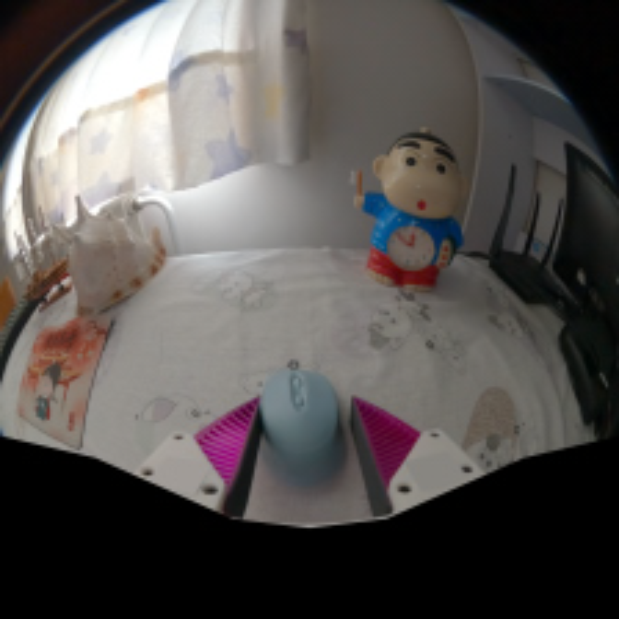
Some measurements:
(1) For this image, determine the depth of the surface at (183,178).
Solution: About 38.4cm
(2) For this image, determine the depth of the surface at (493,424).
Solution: About 16.7cm
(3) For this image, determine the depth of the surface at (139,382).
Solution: About 19.8cm
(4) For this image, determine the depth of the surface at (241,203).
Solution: About 55.3cm
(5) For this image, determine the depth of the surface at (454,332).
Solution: About 26.1cm
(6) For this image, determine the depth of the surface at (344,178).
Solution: About 51.6cm
